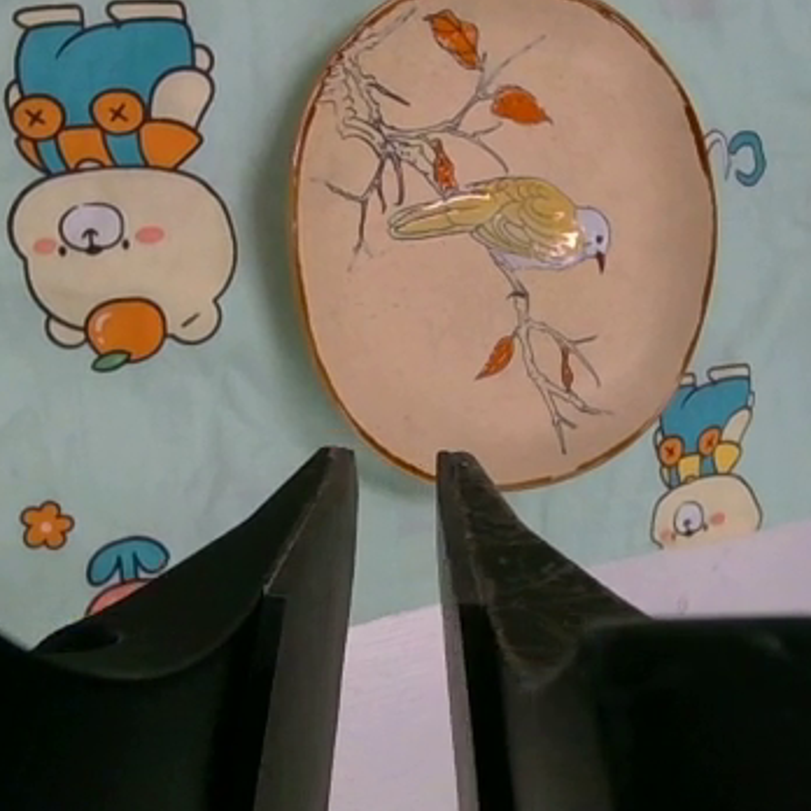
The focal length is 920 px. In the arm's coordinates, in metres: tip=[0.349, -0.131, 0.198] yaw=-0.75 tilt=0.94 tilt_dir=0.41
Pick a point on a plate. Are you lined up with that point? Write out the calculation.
Plate: at (504, 196)
Going straight down, the gripper lands at: (154, 392)
Gap right in the picture ≈ 0.137 m
Gap up in the picture ≈ 0.072 m
Picture right, in the arm's axes = (cos(yaw), sin(yaw)) = (cos(-0.75), sin(-0.75)) = (0.732, -0.682)
Picture up, in the arm's axes = (-sin(yaw), cos(yaw)) = (0.682, 0.732)
Move = gap right × picture right + gap up × picture up = 0.137 × (0.732, -0.682) + 0.072 × (0.682, 0.732) = (0.149, -0.041) m
Target = tip + move = (0.349, -0.131) + (0.149, -0.041) = (0.498, -0.172) m
Distance to move = √(0.149² + (-0.041)²) = 0.155 m
Lined up (within 0.02 m)? 0.155 ≥ 0.02, so no
